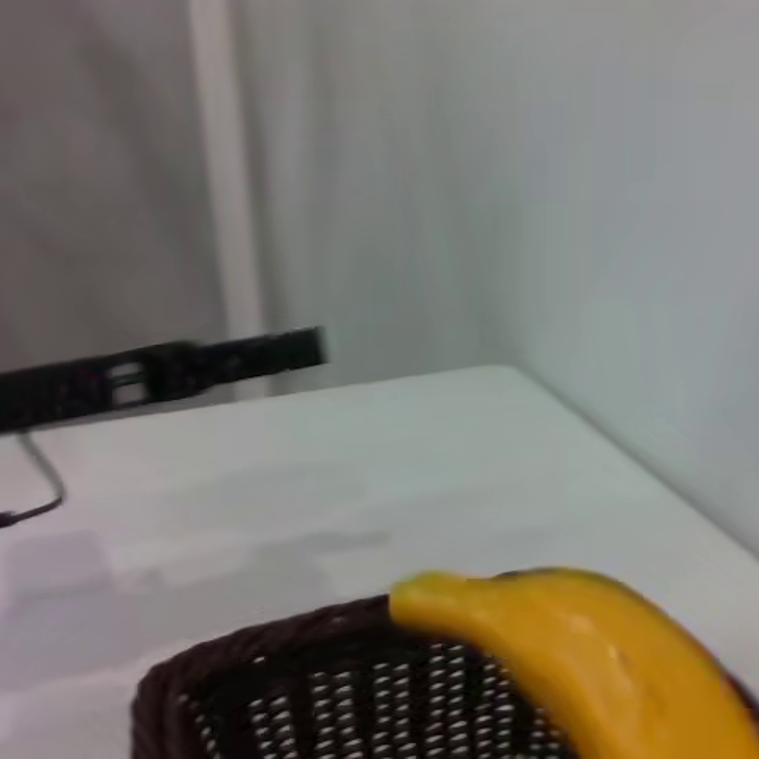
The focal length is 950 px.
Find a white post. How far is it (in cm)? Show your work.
Location: (222, 174)
Edge pixels: (205, 170), (248, 165)
Size in pixels = √((248 − 205)² + (170 − 165)²) = 43 px
True size ≈ 6.0 cm
Depth = focal length × true size / size in pixels = 950 × 6.0 / 43 = 132.6 cm
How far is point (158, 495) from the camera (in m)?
0.694
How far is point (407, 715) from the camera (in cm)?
44.8
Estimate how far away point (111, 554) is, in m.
0.630
